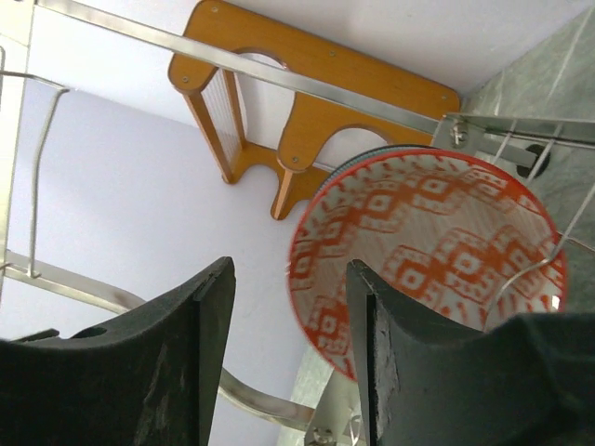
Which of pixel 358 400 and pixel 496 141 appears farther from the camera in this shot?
pixel 358 400

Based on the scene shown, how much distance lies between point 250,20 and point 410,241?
32.8 cm

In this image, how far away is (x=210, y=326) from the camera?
104mm

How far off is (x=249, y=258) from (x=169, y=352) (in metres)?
0.80

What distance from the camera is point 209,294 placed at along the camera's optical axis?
0.10 m

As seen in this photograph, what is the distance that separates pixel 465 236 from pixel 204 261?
0.75 meters

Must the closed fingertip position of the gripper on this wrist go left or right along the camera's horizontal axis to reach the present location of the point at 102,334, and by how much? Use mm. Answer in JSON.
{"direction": "left", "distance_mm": 37}

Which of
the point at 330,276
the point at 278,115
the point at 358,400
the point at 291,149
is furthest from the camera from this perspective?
the point at 278,115

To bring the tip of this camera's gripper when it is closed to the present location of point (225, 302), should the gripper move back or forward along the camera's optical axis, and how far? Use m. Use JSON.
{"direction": "back", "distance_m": 0.026}

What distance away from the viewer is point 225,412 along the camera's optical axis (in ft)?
2.72

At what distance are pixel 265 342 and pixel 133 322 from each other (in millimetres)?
813

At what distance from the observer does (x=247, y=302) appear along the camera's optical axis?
85.1 centimetres

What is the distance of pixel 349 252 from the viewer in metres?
0.18

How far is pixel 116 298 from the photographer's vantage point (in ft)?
0.95

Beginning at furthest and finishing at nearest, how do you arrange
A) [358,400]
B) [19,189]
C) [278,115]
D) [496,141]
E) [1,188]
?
1. [19,189]
2. [278,115]
3. [358,400]
4. [1,188]
5. [496,141]

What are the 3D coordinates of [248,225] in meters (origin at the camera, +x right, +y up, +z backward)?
(-0.132, -0.012, -0.864)

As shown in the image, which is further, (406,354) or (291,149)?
(291,149)

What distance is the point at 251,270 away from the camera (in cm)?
85.7

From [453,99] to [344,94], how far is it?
0.22m

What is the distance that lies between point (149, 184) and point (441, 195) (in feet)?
2.64

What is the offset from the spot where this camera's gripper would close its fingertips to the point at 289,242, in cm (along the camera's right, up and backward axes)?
(-3.2, -3.5, -72.1)

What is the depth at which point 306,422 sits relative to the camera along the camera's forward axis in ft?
1.04

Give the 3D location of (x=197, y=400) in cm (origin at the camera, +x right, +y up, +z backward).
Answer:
(-2.7, -4.5, -9.1)

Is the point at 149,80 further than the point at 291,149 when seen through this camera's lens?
Yes

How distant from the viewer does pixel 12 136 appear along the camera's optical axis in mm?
256

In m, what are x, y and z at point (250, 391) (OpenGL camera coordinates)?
(-0.047, -0.148, -0.315)

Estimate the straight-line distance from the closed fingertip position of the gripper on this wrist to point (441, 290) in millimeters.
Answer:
79
